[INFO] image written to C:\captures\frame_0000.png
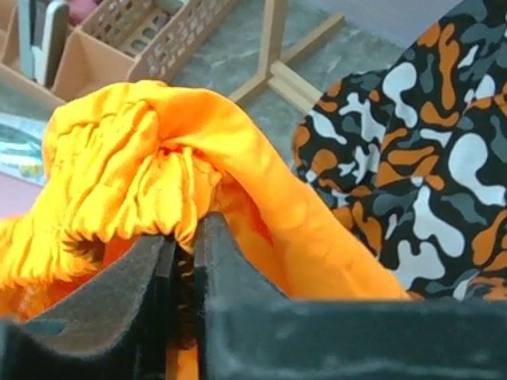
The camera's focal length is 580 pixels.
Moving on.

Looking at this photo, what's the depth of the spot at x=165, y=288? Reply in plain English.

The estimated depth of the spot at x=165, y=288 from the camera is 92 millimeters.

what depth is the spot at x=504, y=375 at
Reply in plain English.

The camera is separated from the spot at x=504, y=375 by 33 millimeters.

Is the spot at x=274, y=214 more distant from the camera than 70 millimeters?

yes

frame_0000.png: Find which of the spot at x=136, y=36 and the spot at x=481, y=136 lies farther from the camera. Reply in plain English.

Comparing how far the spot at x=136, y=36 and the spot at x=481, y=136 are from the camera, the farther is the spot at x=136, y=36.

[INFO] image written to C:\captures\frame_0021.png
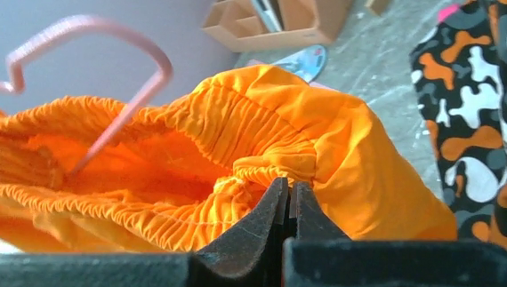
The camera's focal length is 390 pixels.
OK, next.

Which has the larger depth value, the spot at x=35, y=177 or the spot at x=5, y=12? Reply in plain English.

Of the spot at x=35, y=177 and the spot at x=5, y=12, the more remote from the camera is the spot at x=5, y=12.

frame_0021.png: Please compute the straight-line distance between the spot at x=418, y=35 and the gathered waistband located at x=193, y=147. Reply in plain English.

Measured point to point, the spot at x=418, y=35 and the gathered waistband located at x=193, y=147 are 387 millimeters apart.

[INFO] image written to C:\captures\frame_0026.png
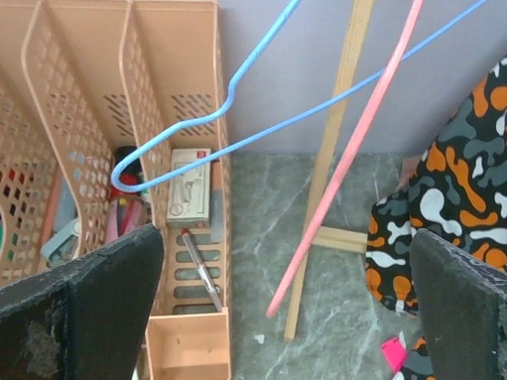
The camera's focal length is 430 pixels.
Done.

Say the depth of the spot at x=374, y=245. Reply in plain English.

The spot at x=374, y=245 is at a depth of 537 millimeters.

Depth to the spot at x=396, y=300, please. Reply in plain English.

The photo places the spot at x=396, y=300 at a depth of 520 millimeters.

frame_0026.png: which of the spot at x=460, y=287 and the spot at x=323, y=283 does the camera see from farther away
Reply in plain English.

Between the spot at x=460, y=287 and the spot at x=323, y=283, the more distant from the lens is the spot at x=323, y=283.

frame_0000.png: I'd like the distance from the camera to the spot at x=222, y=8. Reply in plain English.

The spot at x=222, y=8 sits 733 millimeters from the camera.

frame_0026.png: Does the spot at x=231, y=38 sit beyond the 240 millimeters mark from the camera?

yes

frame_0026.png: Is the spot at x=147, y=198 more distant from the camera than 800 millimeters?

no

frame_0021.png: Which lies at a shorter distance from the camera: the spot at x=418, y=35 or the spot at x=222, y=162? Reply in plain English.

From the camera's viewpoint, the closer of the spot at x=418, y=35 and the spot at x=222, y=162 is the spot at x=222, y=162.

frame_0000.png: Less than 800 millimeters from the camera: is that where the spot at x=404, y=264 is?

yes

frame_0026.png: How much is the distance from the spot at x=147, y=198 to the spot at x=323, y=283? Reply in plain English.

A string stretched from the spot at x=147, y=198 to the spot at x=323, y=283 would measure 262 millimeters.

